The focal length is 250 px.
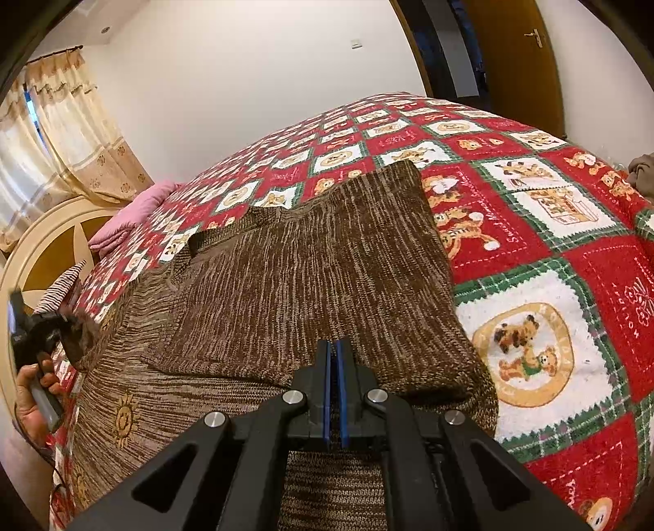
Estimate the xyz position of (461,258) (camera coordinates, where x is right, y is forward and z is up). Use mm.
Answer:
(74, 126, 14)

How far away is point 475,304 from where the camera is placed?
104 millimetres

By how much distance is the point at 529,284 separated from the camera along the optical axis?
0.314 ft

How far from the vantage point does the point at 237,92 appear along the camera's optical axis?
4.532ft

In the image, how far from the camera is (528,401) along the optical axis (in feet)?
0.214

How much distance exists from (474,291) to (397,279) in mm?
40

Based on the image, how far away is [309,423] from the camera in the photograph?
0.224 ft

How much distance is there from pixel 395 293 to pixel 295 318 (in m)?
0.056

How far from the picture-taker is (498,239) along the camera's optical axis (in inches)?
4.85

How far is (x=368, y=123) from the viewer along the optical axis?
1.470 ft

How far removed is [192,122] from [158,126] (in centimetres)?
30.7

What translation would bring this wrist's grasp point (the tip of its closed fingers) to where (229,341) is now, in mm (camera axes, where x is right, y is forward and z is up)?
(-62, 15, 1)

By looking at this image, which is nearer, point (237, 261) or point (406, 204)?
point (406, 204)

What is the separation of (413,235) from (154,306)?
269 mm

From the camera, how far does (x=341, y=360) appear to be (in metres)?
0.097

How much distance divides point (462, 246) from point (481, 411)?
95 millimetres

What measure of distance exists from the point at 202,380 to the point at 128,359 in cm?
13.3

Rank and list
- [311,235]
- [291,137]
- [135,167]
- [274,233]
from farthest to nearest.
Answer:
[135,167] > [291,137] > [274,233] > [311,235]

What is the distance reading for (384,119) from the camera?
42.7 centimetres

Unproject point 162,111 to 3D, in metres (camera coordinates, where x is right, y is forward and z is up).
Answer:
(-1.291, 1.286, 1.333)

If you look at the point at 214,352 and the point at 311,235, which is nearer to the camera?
the point at 214,352

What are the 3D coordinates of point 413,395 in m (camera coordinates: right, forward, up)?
(0.031, 0.083, -0.041)

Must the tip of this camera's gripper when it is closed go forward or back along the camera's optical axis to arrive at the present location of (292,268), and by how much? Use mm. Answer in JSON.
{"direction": "forward", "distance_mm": 39}

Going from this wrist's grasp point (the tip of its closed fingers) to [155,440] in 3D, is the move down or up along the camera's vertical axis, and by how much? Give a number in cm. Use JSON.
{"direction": "down", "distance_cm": 6.3}

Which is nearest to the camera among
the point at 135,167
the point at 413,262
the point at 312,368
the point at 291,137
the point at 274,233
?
the point at 312,368

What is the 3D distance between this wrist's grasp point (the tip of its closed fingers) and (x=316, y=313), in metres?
0.022

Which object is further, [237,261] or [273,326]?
[237,261]
